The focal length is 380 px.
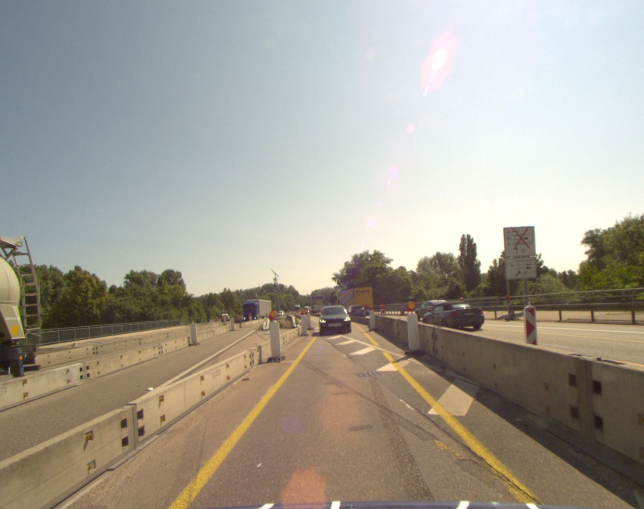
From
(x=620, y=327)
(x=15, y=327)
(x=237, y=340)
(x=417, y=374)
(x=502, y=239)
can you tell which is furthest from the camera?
(x=502, y=239)

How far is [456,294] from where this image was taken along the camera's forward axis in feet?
224

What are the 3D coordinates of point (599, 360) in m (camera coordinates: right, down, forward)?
(6.69, 2.54, 8.57)

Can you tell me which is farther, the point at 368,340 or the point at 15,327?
the point at 368,340

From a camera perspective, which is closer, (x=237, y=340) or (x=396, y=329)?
(x=396, y=329)

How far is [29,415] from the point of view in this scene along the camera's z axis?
276 inches

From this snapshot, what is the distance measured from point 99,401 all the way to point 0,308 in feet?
11.0

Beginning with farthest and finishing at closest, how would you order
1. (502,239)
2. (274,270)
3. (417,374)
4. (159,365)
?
(274,270) > (502,239) > (159,365) > (417,374)

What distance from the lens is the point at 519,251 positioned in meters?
27.9

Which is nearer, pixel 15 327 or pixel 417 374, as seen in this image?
pixel 417 374

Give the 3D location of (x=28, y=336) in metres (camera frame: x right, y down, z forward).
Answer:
(-7.47, 2.15, 9.84)

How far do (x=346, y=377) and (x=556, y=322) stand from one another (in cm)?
1605

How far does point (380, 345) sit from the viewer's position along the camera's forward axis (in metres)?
15.5

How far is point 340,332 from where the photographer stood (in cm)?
2372

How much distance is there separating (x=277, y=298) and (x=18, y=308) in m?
36.7

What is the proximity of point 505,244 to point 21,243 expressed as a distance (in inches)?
1077

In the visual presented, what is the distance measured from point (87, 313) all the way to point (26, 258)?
5746 centimetres

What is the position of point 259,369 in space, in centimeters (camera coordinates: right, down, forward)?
(-176, 331, 1059)

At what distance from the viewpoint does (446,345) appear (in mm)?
8257

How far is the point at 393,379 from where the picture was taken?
27.7ft

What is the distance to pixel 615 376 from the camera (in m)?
6.93

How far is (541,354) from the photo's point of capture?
1018 centimetres

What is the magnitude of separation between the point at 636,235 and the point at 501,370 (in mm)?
75120
